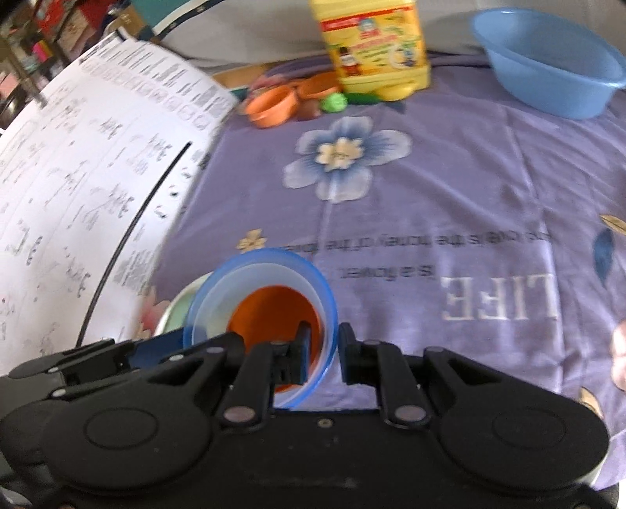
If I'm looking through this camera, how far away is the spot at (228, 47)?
49 centimetres
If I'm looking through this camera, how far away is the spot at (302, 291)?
16 centimetres
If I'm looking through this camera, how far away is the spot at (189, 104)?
54 centimetres
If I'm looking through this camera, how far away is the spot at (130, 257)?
40 centimetres
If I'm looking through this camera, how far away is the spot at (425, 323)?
23 centimetres
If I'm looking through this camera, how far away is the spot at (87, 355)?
13 centimetres
